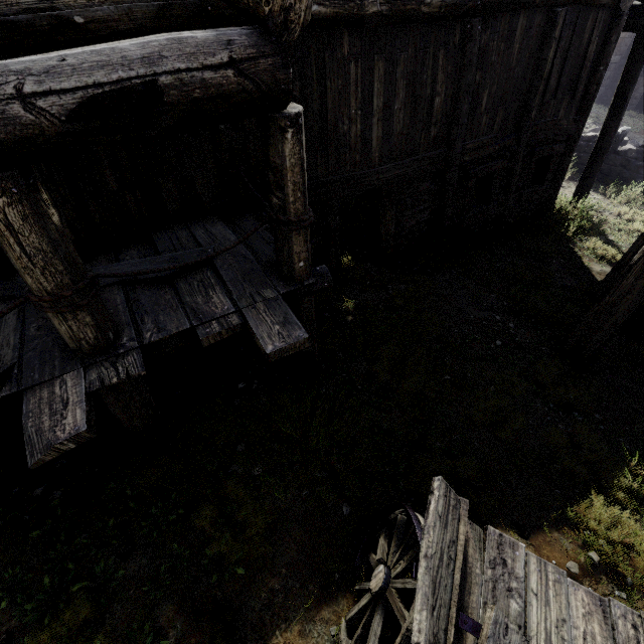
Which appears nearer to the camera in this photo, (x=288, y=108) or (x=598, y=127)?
(x=288, y=108)

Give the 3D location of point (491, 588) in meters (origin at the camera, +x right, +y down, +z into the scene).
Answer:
(1.28, 2.01, 2.43)

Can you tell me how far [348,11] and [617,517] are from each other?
291 inches

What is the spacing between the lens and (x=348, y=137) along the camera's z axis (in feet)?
18.7

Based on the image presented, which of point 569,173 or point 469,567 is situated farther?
point 569,173

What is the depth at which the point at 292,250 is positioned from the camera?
3.71 metres

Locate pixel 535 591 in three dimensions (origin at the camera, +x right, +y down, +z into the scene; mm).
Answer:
(1630, 2052, 2455)

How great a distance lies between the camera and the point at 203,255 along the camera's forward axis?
4.20m

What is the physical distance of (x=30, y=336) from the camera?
3.41 meters

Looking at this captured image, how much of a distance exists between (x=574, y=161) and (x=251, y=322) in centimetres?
1808

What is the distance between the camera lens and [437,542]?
2.21 meters

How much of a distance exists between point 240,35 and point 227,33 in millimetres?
97

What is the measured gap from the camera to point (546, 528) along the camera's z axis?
3.54 meters

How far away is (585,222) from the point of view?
9.91 m

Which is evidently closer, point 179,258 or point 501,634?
point 501,634

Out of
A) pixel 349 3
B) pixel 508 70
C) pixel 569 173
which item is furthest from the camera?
pixel 569 173

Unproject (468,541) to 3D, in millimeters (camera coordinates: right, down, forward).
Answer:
(1195, 1795, 2629)

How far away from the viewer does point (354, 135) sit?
573 centimetres

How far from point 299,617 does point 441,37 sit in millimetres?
8298

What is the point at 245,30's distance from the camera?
2.51 metres

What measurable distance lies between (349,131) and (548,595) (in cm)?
641

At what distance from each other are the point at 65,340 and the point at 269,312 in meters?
1.95

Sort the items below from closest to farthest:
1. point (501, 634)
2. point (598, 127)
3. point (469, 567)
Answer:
1. point (501, 634)
2. point (469, 567)
3. point (598, 127)
